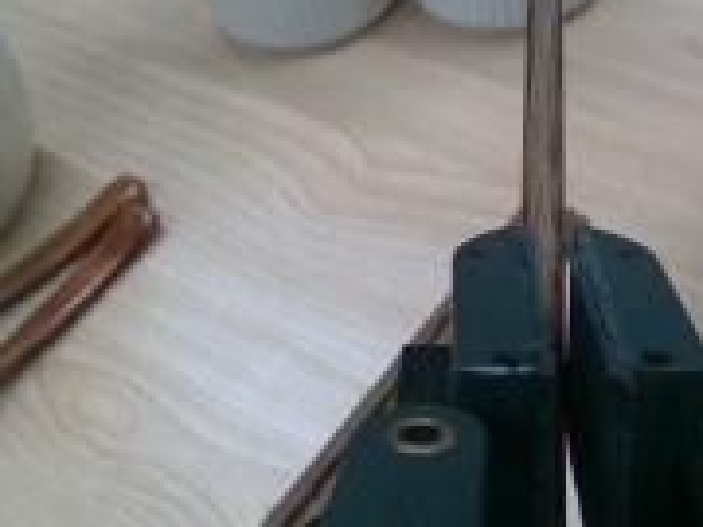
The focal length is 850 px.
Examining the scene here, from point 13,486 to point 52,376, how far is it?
3.6 cm

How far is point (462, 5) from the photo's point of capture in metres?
0.33

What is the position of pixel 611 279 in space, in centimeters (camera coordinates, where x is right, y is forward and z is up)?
(2.8, 8.8, -0.2)

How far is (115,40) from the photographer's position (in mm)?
396

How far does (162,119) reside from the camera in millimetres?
352

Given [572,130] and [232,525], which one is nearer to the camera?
[232,525]

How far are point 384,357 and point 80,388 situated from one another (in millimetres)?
95

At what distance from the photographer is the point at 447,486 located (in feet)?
0.21

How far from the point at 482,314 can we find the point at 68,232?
9.96 inches

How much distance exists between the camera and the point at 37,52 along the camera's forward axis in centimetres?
40.4

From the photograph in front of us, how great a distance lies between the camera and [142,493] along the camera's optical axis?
0.807 feet

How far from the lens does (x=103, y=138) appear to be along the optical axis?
1.153 ft

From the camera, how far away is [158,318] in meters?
0.28

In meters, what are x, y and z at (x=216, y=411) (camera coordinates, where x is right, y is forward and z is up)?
(-0.038, 0.257, -0.043)

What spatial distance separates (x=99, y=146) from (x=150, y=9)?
0.09 meters

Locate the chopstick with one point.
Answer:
(540,33)

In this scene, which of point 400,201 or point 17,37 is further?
point 17,37

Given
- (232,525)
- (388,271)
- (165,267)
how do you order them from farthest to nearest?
(165,267)
(388,271)
(232,525)
